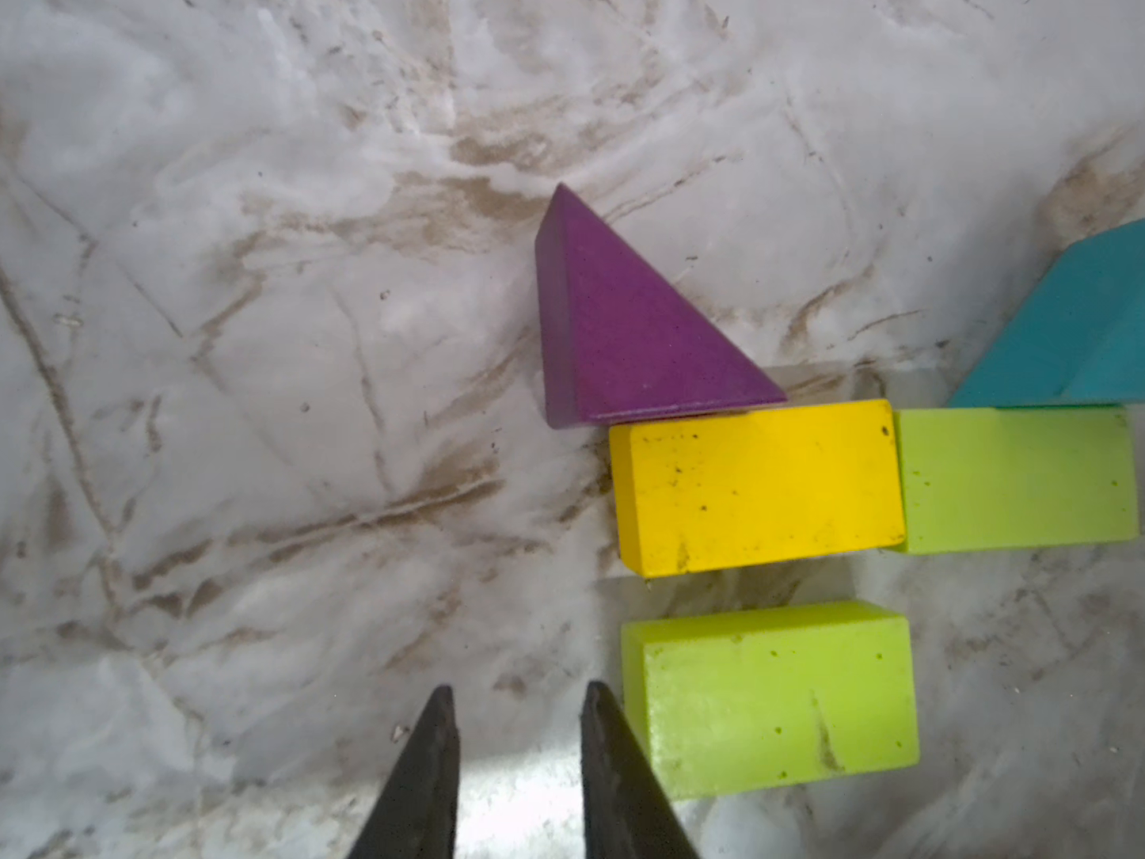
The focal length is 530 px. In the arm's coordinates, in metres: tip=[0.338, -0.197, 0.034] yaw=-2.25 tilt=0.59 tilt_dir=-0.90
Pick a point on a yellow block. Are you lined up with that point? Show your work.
Yellow block: at (757, 487)
Spot straight below the gripper: (505, 665)
Error right in the image ≈ 0.051 m
Error up in the image ≈ 0.037 m
Image right, in the arm's axes = (cos(yaw), sin(yaw)) = (cos(-2.25), sin(-2.25)) = (-0.628, -0.778)
Image up, in the arm's axes = (-sin(yaw), cos(yaw)) = (0.778, -0.628)
Move = error right × image right + error up × image up = 0.051 × (-0.628, -0.778) + 0.037 × (0.778, -0.628) = (-0.003, -0.063) m
New position = tip + move = (0.338, -0.197) + (-0.003, -0.063) = (0.335, -0.260) m
Length of the move = √((-0.003)² + (-0.063)²) = 0.063 m
Lined up (within 0.02 m)? 0.063 ≥ 0.02, so no
